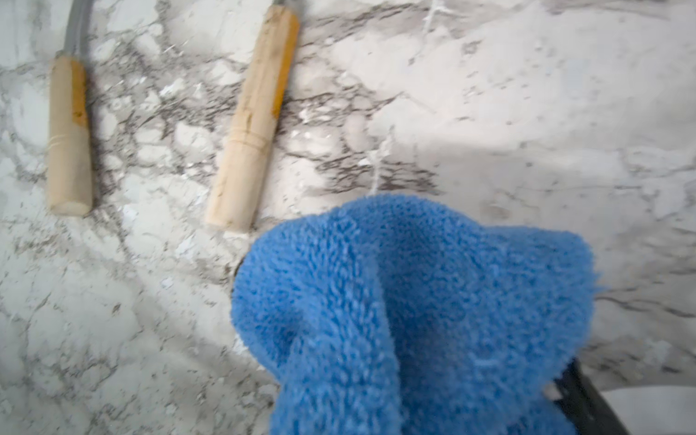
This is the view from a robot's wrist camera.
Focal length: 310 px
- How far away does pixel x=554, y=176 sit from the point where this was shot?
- 13.9 centimetres.
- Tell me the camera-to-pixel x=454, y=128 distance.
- 15.8 centimetres.
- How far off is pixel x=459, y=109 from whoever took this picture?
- 15.9 centimetres.
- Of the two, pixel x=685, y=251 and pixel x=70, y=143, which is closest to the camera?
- Pixel x=685, y=251.
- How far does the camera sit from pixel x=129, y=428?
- 17.6 centimetres.
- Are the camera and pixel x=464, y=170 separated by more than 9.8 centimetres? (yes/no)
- Yes.
